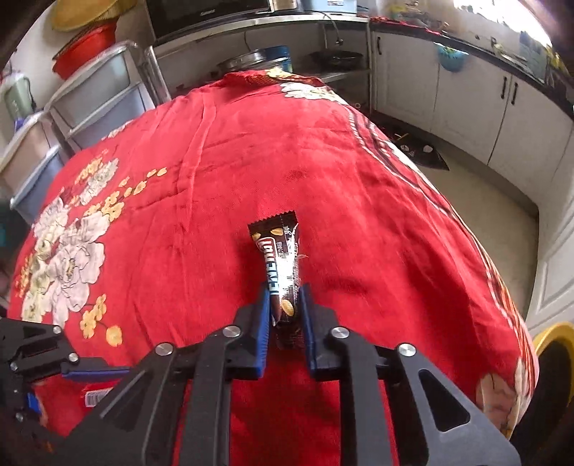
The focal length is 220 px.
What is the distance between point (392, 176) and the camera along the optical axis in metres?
0.17

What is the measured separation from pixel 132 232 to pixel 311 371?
0.661ft

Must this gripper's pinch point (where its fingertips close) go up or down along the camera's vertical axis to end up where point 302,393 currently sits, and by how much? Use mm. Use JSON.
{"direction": "down", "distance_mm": 41}

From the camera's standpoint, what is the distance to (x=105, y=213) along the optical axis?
0.676ft

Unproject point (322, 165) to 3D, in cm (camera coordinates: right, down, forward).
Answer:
(3.2, -6.1, 18.2)

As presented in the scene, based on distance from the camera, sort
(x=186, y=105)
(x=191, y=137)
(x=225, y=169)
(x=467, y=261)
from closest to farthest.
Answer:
(x=467, y=261), (x=225, y=169), (x=191, y=137), (x=186, y=105)

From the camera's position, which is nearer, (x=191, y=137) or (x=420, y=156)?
(x=191, y=137)

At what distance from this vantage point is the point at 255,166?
19.2 centimetres

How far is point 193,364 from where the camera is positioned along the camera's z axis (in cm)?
6.4

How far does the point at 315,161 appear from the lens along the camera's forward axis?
18.5 centimetres

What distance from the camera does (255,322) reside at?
85mm

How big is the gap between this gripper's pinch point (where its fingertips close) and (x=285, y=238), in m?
0.04

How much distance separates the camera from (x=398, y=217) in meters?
0.14

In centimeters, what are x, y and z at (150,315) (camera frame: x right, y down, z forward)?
(-9.5, 5.7, 12.7)

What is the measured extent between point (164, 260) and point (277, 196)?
0.335 feet

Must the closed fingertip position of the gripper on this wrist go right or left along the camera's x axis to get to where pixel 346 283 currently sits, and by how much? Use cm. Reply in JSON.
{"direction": "right", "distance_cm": 3.4}

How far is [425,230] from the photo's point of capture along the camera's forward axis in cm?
12.9

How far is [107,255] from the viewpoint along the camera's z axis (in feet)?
0.55

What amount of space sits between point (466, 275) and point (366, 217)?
8.2 centimetres

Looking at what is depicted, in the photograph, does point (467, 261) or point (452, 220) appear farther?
point (452, 220)

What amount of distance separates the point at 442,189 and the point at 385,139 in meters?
0.97

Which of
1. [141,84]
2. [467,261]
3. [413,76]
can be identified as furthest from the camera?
[413,76]

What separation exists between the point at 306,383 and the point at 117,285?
0.17m

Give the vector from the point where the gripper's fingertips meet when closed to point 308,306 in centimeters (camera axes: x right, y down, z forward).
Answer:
(1.0, -0.4, -3.2)

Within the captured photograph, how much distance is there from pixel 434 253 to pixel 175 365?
149mm

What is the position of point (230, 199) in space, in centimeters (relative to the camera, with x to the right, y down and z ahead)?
(-4.5, -2.9, 17.5)

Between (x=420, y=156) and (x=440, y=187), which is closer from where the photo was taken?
(x=440, y=187)
